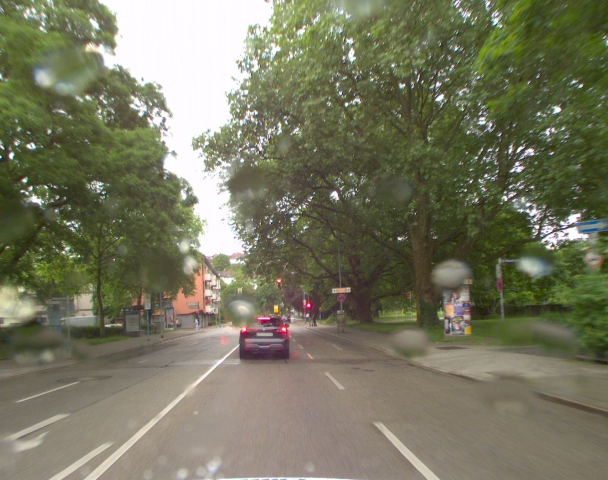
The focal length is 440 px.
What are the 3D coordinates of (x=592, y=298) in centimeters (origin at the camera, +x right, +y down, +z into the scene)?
(633, 135, 1036)

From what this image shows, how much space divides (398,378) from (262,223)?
31619mm

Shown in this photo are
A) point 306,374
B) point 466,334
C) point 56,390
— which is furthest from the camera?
point 466,334

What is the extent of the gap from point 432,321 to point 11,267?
1001 inches

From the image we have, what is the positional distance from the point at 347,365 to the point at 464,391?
207 inches

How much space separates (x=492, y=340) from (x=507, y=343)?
0.80 m

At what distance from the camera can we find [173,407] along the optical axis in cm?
700

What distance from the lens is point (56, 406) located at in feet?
23.9

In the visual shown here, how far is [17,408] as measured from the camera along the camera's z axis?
289 inches

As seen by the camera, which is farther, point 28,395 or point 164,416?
point 28,395

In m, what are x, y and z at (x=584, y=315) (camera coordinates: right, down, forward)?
(6.64, 1.84, 11.07)

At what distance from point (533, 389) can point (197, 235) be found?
47389 millimetres

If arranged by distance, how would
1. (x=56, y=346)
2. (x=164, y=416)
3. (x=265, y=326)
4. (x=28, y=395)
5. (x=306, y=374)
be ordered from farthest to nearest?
(x=56, y=346) → (x=265, y=326) → (x=306, y=374) → (x=28, y=395) → (x=164, y=416)

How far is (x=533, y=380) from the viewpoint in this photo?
346 inches

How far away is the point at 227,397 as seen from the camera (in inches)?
311

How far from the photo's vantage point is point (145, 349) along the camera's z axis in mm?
23395

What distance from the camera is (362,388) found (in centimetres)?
895

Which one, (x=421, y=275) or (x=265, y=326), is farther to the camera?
(x=421, y=275)

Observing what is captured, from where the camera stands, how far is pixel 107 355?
67.5 feet

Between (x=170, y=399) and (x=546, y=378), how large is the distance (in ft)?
24.7

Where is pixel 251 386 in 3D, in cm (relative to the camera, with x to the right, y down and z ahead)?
(-114, 312, 914)

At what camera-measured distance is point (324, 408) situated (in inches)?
276

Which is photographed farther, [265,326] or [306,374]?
[265,326]
